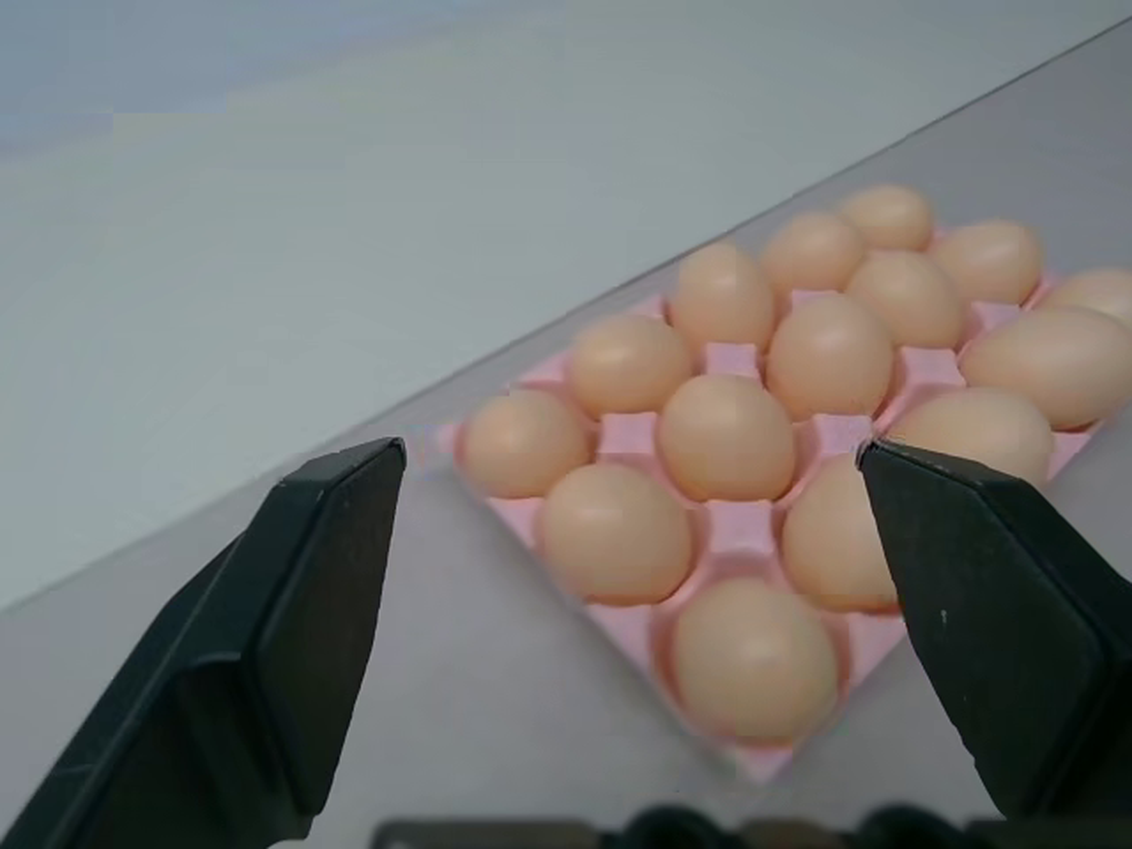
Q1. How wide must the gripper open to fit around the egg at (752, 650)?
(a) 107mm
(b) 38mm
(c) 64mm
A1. b

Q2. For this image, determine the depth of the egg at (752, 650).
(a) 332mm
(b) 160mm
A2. b

